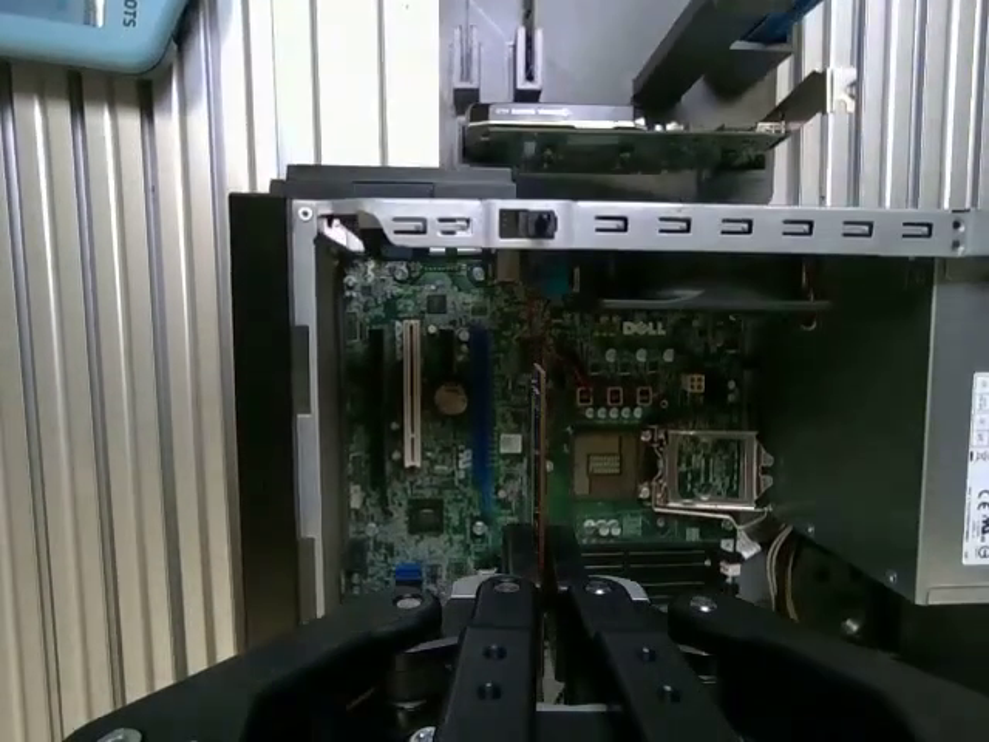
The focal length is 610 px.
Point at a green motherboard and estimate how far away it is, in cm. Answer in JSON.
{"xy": [448, 340], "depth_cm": 36.3}
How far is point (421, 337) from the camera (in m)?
0.36
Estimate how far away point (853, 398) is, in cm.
28.2
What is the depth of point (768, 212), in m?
0.21
